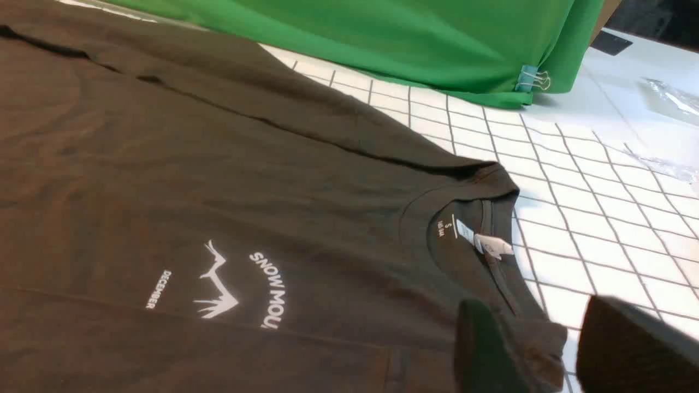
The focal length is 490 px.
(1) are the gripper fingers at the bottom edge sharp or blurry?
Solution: blurry
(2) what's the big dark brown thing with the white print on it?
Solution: a shirt
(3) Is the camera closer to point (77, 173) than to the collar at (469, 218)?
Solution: Yes.
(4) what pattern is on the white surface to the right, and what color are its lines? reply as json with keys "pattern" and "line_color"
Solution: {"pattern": "grid", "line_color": "black"}
